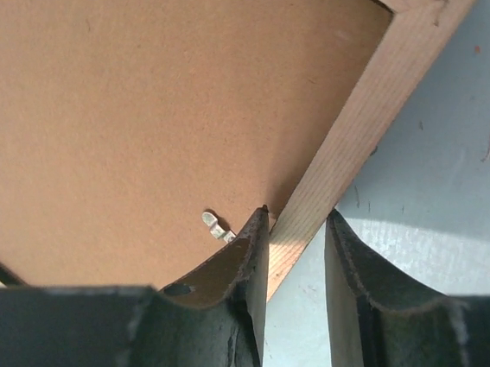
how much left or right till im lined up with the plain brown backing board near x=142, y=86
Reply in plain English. Centering the tool tip on the plain brown backing board calls for a sideways translation of 66mm to the left.
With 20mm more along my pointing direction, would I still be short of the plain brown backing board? Yes
